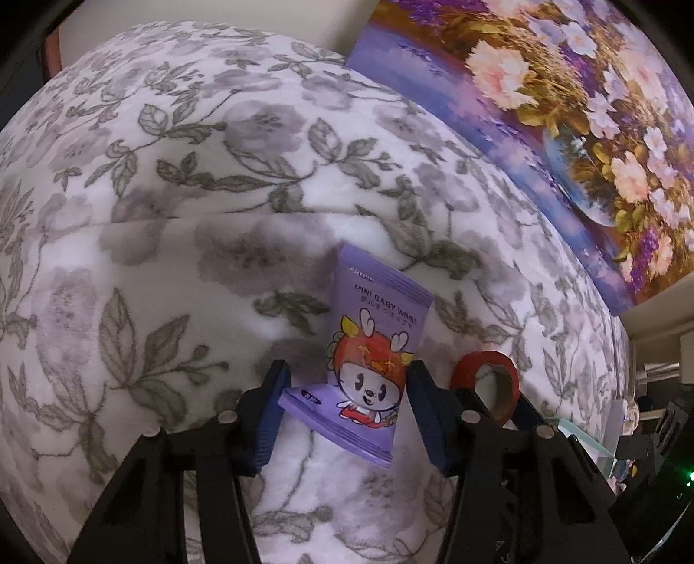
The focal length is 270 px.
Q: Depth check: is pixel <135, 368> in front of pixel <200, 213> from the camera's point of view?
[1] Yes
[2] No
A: [1]
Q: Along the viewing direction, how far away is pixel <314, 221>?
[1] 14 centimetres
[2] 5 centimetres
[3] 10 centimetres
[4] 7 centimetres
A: [1]
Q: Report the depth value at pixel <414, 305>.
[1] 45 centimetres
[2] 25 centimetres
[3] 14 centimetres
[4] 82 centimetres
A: [3]
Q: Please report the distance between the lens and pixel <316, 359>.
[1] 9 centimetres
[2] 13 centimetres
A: [2]
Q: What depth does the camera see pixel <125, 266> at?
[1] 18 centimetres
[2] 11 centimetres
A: [2]
